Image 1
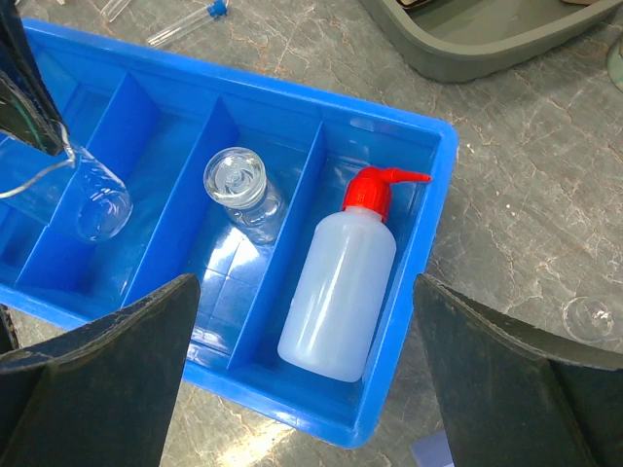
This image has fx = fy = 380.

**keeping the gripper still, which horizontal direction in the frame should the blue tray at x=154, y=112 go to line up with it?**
right

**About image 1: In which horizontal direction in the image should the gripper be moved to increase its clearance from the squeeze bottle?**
left

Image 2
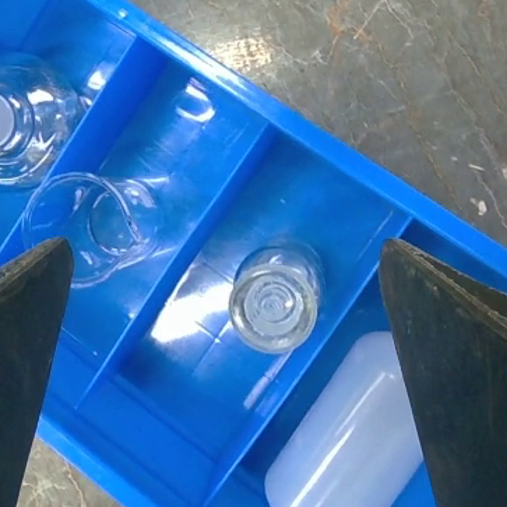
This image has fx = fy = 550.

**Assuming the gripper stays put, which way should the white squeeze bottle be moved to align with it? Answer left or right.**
left

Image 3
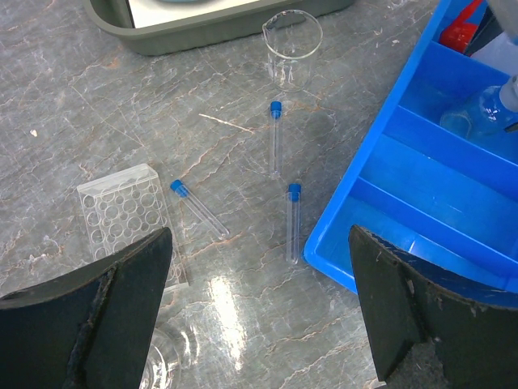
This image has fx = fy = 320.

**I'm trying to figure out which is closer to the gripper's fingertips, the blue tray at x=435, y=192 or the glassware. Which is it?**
the blue tray

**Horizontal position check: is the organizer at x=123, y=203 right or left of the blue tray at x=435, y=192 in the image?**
left

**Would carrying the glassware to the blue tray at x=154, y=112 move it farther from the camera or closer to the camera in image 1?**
farther

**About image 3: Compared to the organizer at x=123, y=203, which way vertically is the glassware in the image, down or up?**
up

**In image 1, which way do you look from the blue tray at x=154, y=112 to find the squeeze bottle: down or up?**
down

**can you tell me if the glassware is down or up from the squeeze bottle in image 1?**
up

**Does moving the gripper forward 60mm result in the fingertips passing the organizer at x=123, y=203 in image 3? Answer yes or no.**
no

